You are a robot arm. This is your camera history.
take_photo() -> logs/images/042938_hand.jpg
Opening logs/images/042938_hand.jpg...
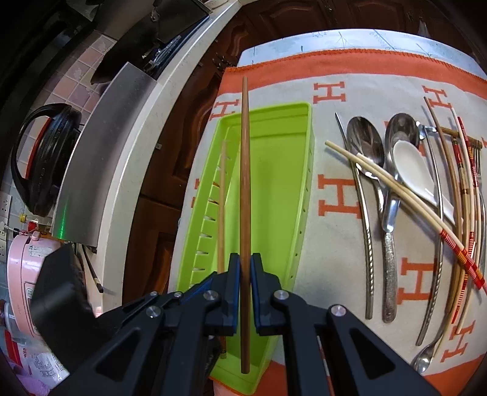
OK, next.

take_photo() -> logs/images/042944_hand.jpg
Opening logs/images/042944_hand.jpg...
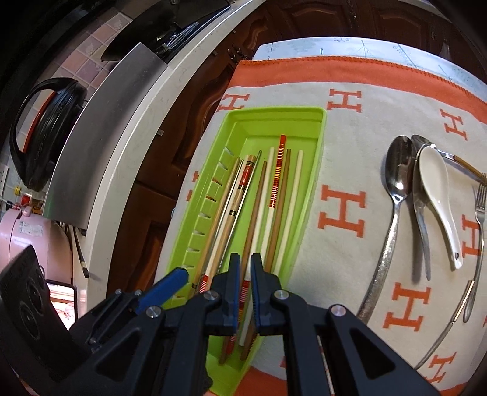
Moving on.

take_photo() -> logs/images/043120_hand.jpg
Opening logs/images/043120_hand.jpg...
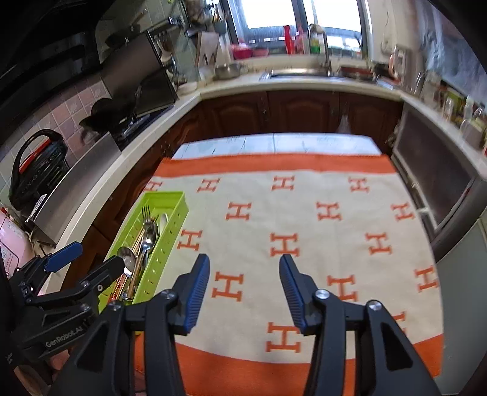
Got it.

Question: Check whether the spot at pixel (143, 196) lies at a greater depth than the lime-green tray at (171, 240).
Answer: Yes.

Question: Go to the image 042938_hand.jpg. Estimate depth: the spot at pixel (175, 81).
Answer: 27.6 centimetres.

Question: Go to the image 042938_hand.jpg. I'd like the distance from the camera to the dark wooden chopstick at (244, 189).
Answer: 12.2 centimetres.

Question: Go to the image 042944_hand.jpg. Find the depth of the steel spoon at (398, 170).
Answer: 12.5 centimetres.

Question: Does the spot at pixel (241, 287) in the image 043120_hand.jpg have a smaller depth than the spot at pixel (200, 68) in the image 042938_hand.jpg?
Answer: Yes.

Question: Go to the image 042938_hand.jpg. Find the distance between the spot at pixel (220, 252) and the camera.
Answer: 21.2 centimetres.

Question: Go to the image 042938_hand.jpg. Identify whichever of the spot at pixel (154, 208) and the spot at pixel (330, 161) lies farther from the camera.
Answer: The spot at pixel (154, 208).

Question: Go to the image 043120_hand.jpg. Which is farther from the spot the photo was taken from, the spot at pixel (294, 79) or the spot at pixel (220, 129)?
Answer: The spot at pixel (220, 129).

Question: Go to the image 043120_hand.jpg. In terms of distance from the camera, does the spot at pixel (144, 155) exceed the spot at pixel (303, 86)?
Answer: No.

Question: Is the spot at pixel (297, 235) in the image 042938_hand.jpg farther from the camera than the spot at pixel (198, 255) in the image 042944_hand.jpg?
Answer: No.

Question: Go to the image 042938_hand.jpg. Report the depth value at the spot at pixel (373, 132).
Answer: 14.1 centimetres.

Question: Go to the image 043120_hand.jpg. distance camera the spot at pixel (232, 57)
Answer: 104.5 centimetres.

